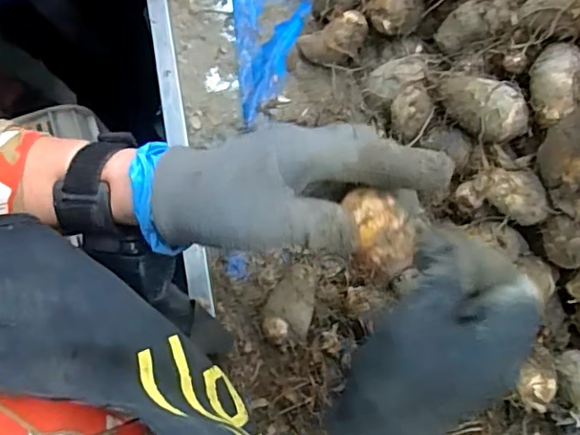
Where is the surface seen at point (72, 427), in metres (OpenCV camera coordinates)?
(-0.084, 0.081, 0.217)

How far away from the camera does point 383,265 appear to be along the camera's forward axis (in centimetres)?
29.5

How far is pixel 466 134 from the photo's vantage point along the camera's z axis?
442 mm

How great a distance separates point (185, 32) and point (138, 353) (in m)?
0.410

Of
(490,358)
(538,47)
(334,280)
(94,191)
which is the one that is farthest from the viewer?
(334,280)

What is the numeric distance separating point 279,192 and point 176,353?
9.7 cm

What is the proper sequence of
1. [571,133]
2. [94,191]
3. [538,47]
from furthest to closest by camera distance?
1. [538,47]
2. [571,133]
3. [94,191]

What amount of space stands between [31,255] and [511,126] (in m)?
0.332

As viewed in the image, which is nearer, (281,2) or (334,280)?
(334,280)

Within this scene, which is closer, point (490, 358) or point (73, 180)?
point (490, 358)

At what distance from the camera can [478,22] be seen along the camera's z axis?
1.549 ft

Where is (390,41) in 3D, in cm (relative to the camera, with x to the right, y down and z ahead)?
(9.4, -16.5, 53.1)

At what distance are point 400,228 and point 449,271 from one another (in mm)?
33

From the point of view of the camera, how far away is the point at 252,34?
581 millimetres

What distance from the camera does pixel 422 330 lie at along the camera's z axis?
0.268m

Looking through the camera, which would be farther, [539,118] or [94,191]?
[539,118]

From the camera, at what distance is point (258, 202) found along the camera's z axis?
288mm

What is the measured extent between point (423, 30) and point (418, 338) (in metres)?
0.369

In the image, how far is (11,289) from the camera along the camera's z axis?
0.743 ft

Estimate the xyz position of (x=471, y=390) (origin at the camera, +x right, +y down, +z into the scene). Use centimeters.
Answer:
(8.3, 7.9, 25.9)

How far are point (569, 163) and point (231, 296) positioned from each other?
285 mm

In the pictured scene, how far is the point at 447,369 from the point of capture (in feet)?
0.845

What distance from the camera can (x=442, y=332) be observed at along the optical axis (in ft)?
0.878
